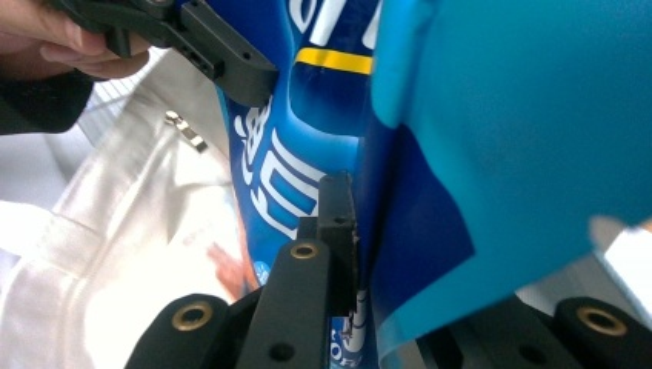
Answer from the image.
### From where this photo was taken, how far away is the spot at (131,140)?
218 mm.

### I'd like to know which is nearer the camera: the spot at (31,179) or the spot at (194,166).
The spot at (194,166).

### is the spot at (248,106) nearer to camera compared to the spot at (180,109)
Yes.

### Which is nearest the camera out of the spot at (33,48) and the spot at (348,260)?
The spot at (348,260).

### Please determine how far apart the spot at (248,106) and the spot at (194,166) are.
136 mm.

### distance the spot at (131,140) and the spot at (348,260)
199 mm.

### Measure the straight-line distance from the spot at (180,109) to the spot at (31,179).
191 mm.

